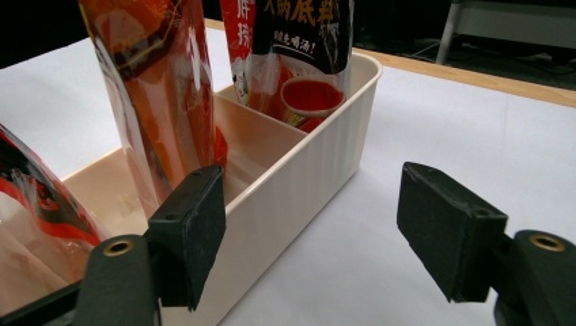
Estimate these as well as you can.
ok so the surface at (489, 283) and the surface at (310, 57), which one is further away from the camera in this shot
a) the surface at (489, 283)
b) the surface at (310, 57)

b) the surface at (310, 57)

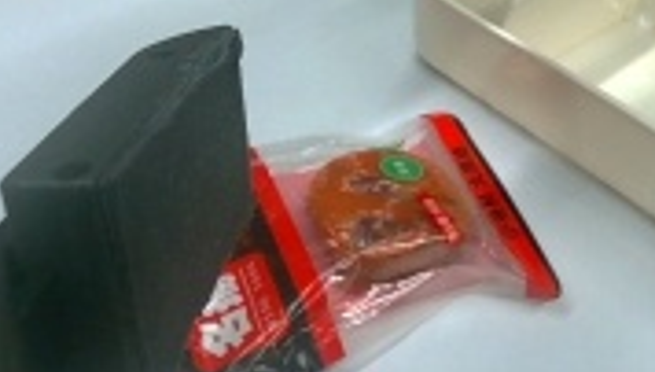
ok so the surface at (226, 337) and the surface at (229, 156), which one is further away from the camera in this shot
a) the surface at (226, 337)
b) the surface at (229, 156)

a) the surface at (226, 337)

